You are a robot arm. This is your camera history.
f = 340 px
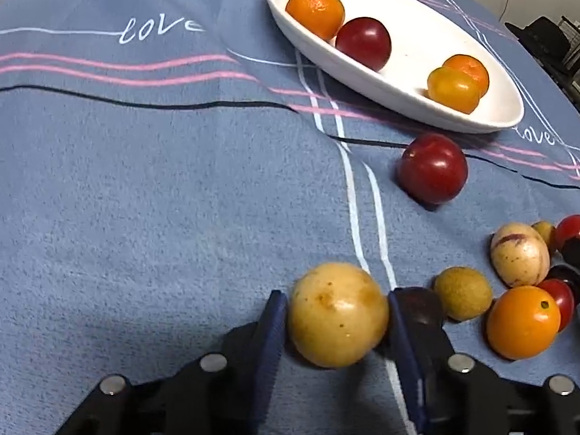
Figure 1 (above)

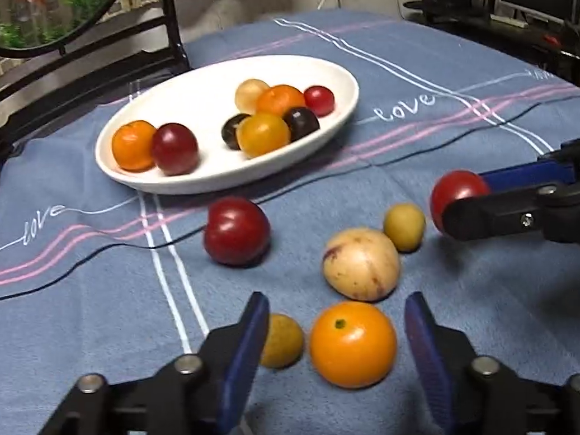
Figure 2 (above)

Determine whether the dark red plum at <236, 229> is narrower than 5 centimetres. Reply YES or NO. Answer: YES
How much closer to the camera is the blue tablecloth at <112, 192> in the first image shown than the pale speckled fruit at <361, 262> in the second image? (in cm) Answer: 4.0
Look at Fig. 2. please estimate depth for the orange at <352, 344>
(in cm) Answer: 12.4
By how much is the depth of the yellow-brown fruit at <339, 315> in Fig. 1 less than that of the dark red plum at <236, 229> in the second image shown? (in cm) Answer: 7.9
